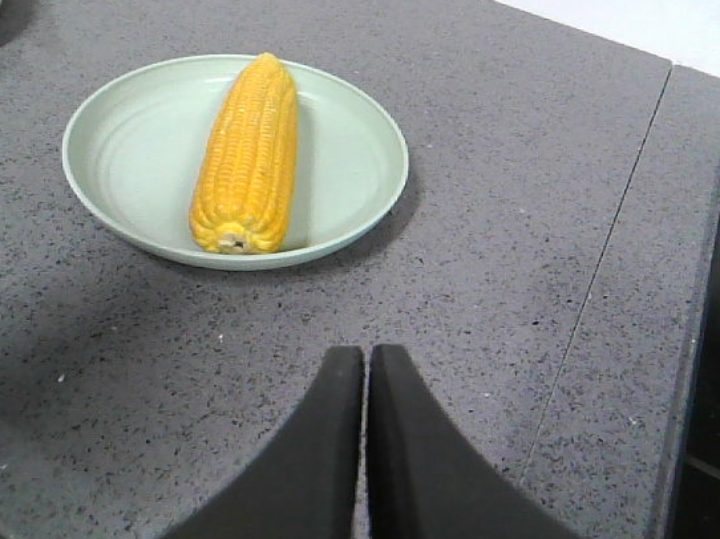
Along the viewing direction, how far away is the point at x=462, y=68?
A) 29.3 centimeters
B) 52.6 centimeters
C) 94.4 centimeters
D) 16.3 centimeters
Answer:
B)
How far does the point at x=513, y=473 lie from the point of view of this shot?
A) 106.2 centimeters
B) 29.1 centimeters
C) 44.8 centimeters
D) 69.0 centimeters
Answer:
B)
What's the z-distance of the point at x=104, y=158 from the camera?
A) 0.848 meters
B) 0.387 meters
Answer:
B)
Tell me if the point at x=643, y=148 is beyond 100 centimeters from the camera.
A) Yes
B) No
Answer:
B)
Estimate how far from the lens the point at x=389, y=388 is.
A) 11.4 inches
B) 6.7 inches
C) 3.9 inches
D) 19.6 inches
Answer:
C)
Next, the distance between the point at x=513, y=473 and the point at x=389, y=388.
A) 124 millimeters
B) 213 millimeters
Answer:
B)
